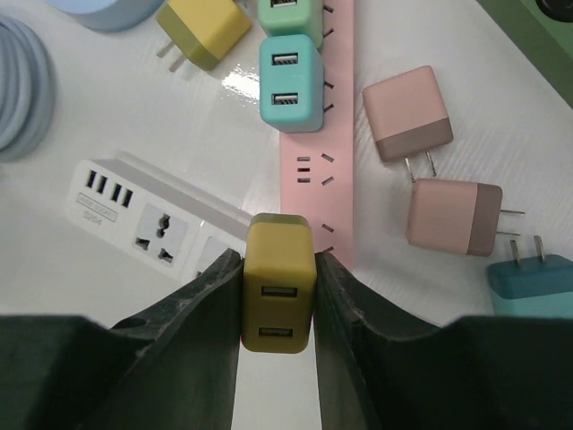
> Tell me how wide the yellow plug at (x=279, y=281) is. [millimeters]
24
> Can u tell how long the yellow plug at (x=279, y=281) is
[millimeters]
54
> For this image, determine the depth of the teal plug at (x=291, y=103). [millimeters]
163
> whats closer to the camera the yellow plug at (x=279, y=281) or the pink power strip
yellow plug
